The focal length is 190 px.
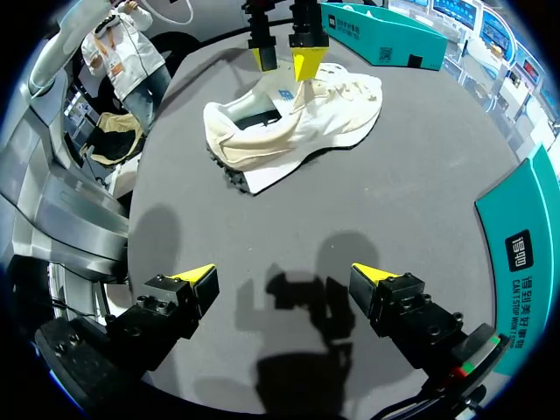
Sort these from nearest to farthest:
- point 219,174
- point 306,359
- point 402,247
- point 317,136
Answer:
point 306,359
point 402,247
point 317,136
point 219,174

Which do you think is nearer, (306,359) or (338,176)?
(306,359)

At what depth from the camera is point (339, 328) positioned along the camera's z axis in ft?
0.55

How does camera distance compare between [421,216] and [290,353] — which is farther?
[421,216]

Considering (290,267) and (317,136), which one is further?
(317,136)

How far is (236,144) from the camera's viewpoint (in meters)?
0.21

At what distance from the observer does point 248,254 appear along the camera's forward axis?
220 millimetres

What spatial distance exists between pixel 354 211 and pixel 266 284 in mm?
139

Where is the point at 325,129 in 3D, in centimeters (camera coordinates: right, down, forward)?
(5.3, -9.2, 22.3)

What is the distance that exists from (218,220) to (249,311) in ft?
0.42

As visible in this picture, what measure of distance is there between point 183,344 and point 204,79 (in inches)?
25.08

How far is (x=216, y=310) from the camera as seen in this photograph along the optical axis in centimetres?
19.6

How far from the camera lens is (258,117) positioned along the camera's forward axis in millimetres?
307

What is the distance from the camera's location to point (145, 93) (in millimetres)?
730

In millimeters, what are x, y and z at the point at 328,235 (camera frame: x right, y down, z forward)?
(53, 41, 214)

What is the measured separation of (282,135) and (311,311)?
0.21 metres

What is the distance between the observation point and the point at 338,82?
191 millimetres

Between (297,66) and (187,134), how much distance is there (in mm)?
289

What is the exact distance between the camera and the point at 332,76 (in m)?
0.19

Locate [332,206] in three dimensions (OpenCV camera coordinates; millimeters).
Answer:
(60, 7, 227)

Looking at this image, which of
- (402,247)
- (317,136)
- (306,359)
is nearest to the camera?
(306,359)

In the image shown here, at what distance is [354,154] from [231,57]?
55.8 cm

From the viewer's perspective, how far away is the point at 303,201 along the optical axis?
0.772 feet
